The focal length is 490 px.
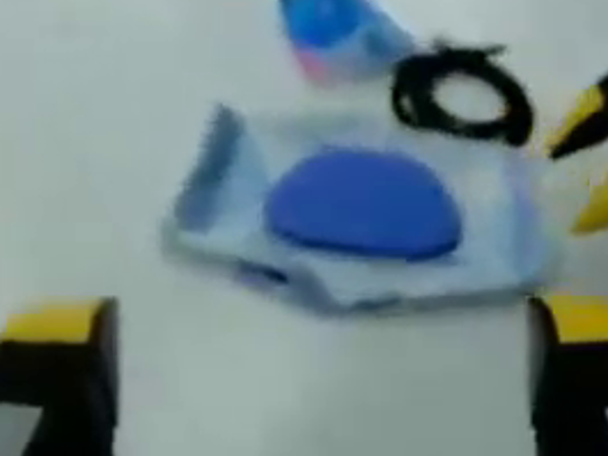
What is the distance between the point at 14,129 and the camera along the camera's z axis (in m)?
0.337

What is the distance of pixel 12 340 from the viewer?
0.081 m

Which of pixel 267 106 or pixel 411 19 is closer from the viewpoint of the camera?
pixel 267 106

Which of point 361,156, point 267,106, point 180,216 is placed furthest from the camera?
point 267,106

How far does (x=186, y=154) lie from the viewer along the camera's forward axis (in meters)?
0.318

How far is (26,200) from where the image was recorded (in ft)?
0.963

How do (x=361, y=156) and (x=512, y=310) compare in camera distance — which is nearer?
(x=512, y=310)

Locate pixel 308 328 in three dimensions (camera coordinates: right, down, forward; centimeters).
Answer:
(0.2, 5.1, 24.3)

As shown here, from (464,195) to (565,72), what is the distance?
18.3 cm

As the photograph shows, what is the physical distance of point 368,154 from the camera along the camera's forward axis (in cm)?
29.9

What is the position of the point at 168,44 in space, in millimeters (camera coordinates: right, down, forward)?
(-123, -159, 403)

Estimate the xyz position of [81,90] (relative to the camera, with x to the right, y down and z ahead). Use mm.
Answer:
(-186, -105, 364)

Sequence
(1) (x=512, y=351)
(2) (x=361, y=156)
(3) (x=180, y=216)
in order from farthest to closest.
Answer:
(2) (x=361, y=156)
(3) (x=180, y=216)
(1) (x=512, y=351)

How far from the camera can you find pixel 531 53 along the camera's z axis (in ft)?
1.250

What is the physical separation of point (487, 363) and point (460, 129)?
0.163 metres

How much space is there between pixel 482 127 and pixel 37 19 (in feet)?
1.525

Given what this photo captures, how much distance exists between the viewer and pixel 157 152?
32.0 centimetres

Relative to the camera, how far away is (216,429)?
8.34 inches

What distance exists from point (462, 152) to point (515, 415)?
174mm

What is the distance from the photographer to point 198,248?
26.1 cm

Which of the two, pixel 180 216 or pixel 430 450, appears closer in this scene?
pixel 430 450

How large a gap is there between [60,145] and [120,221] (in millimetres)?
95

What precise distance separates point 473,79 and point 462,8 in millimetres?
123
